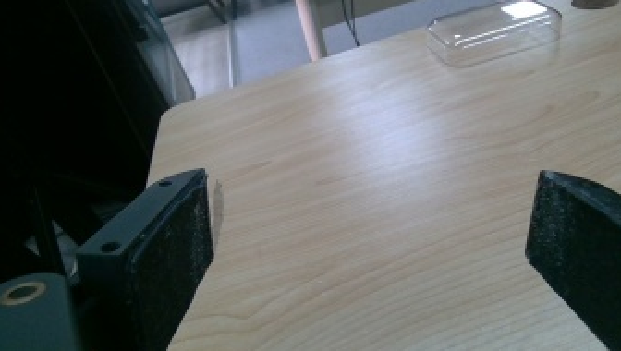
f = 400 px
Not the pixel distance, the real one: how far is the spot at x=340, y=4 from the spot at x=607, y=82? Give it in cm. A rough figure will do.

Somewhere around 128 centimeters.

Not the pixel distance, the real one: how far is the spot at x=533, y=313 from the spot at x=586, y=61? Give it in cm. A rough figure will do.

Somewhere around 29 centimeters.

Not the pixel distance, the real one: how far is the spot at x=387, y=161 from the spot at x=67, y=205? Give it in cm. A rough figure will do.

Somewhere around 131 centimeters.

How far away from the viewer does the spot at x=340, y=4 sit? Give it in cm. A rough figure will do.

That's 149 centimeters.

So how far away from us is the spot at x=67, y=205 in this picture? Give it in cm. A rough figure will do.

The depth is 133 centimeters.

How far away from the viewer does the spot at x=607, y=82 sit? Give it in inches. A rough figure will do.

Estimated at 13 inches.

